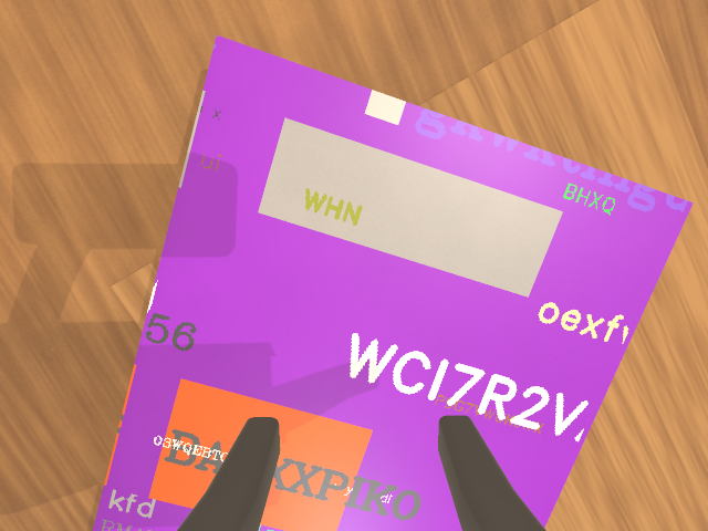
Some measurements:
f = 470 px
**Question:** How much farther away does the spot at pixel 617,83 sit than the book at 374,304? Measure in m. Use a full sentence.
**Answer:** The extra depth of the spot at pixel 617,83 over the book at 374,304 is 0.024 meters.

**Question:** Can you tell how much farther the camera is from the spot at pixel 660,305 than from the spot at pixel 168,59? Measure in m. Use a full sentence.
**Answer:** The distance from the camera to the spot at pixel 660,305 minus the distance to the spot at pixel 168,59 comes out to 0.025 meters.

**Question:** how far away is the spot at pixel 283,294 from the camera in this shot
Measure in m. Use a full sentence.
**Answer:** The spot at pixel 283,294 is at a depth of 0.143 meters.

